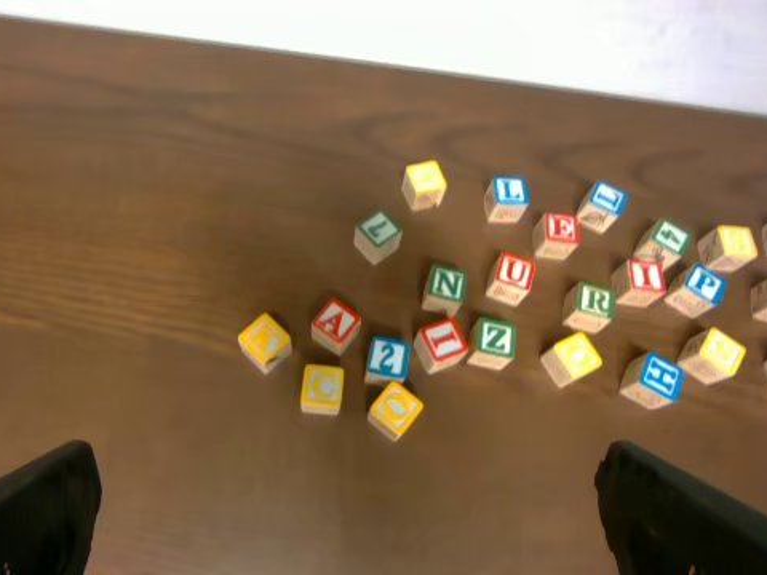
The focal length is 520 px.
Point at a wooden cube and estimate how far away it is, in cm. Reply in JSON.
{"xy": [654, 376], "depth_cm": 40.2}
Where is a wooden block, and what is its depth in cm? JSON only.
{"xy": [711, 356], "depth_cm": 41.2}
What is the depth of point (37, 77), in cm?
54.3
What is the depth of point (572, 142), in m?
0.539
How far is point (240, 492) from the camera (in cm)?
38.0
